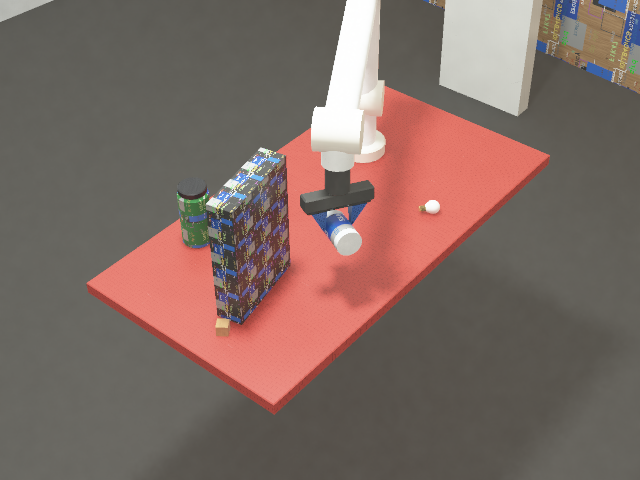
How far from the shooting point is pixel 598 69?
433.7 cm

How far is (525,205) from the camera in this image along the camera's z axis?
3.705 meters

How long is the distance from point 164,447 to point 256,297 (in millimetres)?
993

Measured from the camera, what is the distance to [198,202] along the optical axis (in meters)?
2.153

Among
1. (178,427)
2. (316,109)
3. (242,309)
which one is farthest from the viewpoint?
(178,427)

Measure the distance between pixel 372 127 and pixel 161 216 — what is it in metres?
1.434

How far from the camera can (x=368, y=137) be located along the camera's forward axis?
244.4 cm

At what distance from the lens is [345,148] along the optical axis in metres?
1.903

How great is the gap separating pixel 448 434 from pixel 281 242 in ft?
3.530

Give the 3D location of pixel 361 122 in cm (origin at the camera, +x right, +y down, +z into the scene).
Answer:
(7.6, -21.4, 189.3)

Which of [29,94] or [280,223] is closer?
[280,223]

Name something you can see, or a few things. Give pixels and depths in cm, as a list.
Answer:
- block [222, 327]: 202.3 cm
- jar [193, 211]: 216.5 cm

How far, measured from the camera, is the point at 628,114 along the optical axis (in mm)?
4135

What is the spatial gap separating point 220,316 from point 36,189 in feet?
6.399

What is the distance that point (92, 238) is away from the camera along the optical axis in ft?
11.786

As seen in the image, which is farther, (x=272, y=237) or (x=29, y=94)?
(x=29, y=94)

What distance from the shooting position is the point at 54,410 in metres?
3.011

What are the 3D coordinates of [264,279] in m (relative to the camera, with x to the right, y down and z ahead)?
(-0.112, 0.080, 2.093)
